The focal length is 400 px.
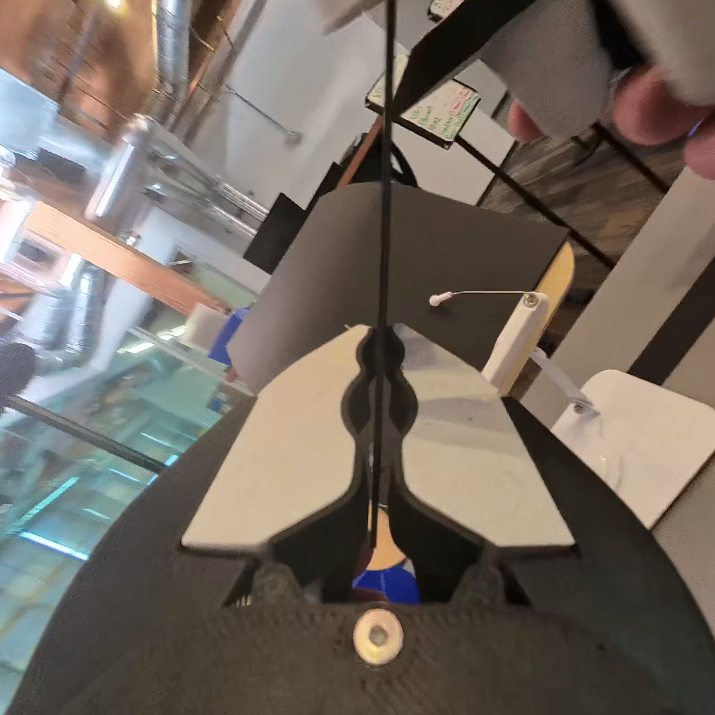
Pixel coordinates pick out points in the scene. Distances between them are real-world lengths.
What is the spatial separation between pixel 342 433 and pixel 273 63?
497.7cm

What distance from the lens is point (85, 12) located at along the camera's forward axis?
2.906m

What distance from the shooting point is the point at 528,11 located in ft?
0.424

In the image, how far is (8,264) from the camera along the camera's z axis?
2.709m

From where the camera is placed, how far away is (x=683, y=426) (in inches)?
12.52

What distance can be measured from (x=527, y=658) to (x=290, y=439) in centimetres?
5.4

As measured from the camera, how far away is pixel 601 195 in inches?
84.84

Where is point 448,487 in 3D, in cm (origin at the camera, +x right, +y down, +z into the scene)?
(1.7, 2.4, 7.1)

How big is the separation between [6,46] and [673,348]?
3401mm

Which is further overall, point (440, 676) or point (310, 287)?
point (310, 287)

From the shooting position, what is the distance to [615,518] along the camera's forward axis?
0.211 feet

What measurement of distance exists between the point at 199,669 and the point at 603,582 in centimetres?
5.6

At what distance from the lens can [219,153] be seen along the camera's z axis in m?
4.173

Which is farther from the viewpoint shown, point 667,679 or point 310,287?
point 310,287

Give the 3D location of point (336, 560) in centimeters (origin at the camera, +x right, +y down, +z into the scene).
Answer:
(-0.3, 3.7, 7.2)

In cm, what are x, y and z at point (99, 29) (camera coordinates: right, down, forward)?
(-194.8, -250.3, 320.3)

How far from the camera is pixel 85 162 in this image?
2.609 meters

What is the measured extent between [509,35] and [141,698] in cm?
19.1

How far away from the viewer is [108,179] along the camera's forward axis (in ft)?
8.709

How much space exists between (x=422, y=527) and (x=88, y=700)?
0.047 meters
